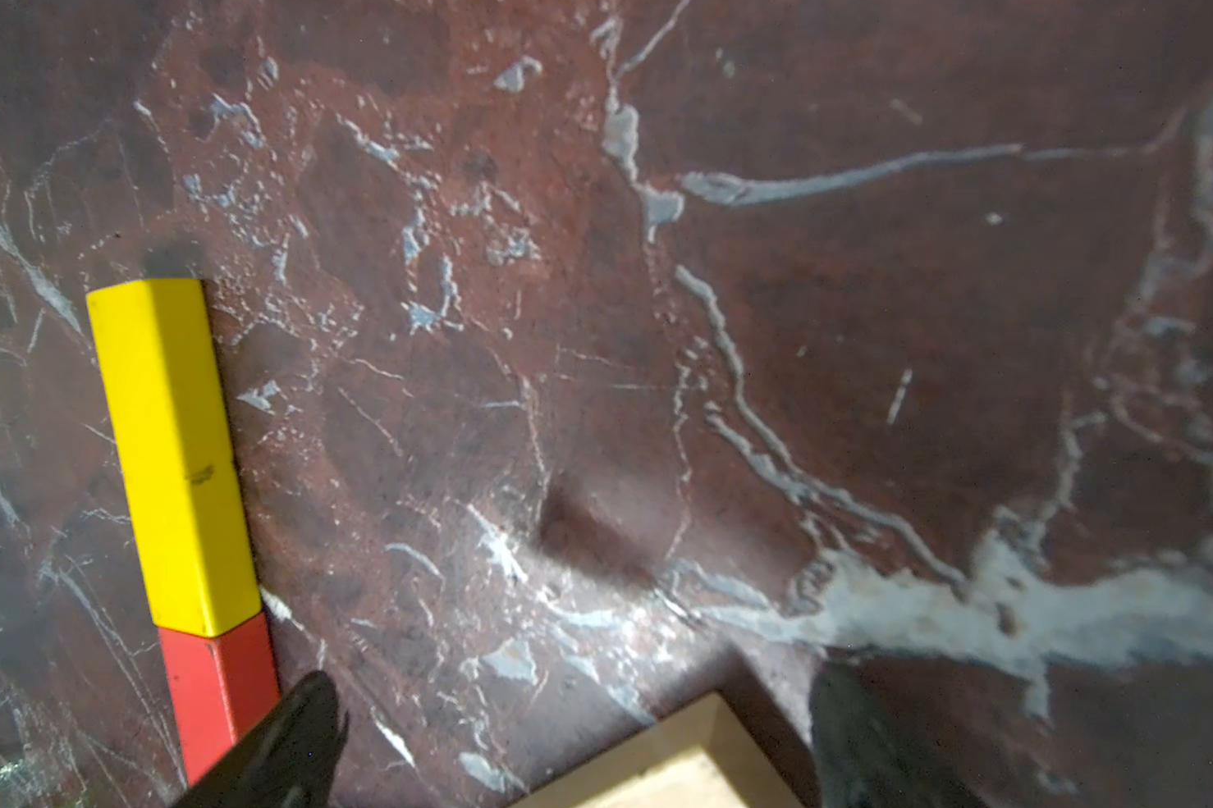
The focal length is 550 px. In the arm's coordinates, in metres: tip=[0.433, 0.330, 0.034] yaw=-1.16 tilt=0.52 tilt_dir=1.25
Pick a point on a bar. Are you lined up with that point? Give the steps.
Bar: at (650, 804)
Where the gripper would land: (613, 635)
Gap right in the image ≈ 0.012 m
Gap up in the image ≈ -0.020 m
Image right, in the arm's axes = (cos(yaw), sin(yaw)) = (cos(-1.16), sin(-1.16)) = (0.399, -0.917)
Image up, in the arm's axes = (-sin(yaw), cos(yaw)) = (0.917, 0.399)
Move = gap right × image right + gap up × image up = 0.012 × (0.399, -0.917) + (-0.020) × (0.917, 0.399) = (-0.014, -0.019) m
Goal = tip + move = (0.433, 0.330) + (-0.014, -0.019) = (0.419, 0.311) m
Distance to move = √((-0.014)² + (-0.019)²) = 0.024 m
Lined up (within 0.02 m)? 0.024 ≥ 0.02, so no
